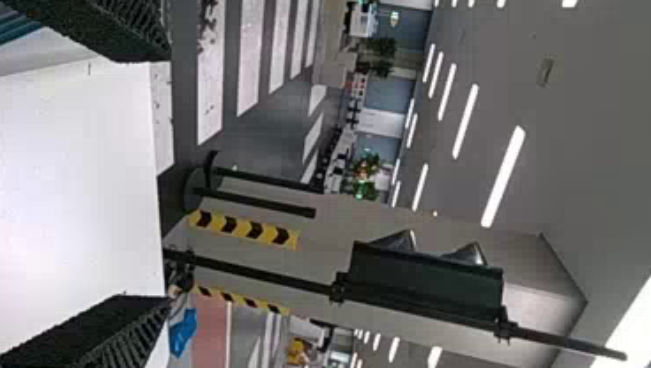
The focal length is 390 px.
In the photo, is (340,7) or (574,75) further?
(340,7)

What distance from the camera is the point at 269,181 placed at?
2973mm

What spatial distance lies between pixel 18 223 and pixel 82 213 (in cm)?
10.3

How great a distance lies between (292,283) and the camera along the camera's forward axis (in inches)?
71.93

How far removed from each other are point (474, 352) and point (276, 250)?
1598 mm

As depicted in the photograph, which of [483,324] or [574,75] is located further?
[574,75]

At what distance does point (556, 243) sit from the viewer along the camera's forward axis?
2.949 meters

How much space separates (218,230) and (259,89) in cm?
167.3

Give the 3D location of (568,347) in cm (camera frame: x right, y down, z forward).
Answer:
(106.9, 72.1, 170.7)

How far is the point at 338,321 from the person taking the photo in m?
2.861

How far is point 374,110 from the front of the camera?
49.569ft

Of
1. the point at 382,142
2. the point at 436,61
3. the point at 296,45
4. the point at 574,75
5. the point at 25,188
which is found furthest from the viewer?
the point at 382,142

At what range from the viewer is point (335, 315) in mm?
2851

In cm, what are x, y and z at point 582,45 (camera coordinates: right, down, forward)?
(209.8, -113.5, 313.5)

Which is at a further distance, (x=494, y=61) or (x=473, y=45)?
(x=473, y=45)

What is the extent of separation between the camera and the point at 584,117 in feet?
9.538

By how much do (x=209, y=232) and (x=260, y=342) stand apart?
15.609 ft

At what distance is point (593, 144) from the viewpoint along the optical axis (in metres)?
2.725

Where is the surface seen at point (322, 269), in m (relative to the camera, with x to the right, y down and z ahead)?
(-0.021, 0.611, 2.740)

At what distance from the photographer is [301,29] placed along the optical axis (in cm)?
501.9

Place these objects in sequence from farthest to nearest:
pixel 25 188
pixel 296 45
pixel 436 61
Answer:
pixel 436 61 > pixel 296 45 > pixel 25 188

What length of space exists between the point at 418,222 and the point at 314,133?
17.317 feet

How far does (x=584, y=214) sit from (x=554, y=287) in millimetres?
558
